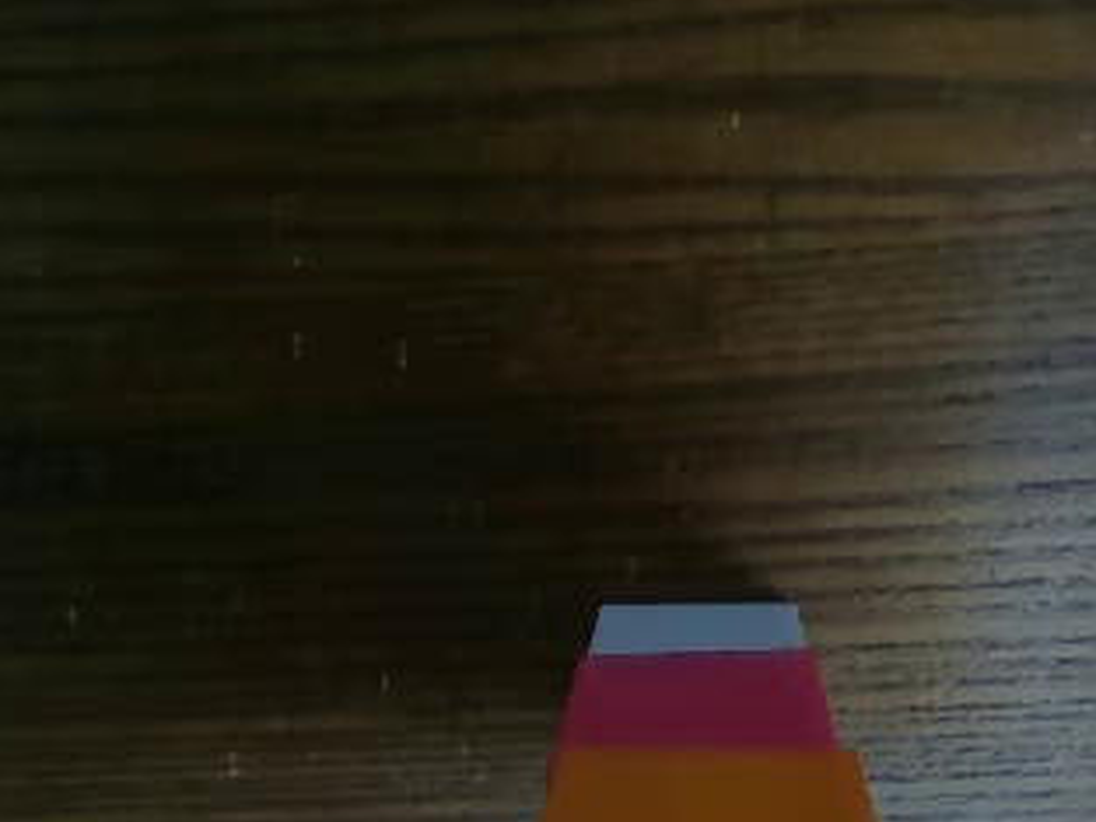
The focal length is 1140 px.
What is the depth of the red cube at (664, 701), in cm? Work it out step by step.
Real size ≈ 2.5 cm
Edge pixels: (568, 703), (823, 700)
Apparent size = √((823 - 568)² + (703 - 700)²) = 255 px
Distance from the camera = focal length · real size / apparent size = 1140 · 2.5 / 255 = 11.2 cm
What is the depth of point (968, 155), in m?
0.14
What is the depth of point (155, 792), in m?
0.16
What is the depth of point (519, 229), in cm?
13.7
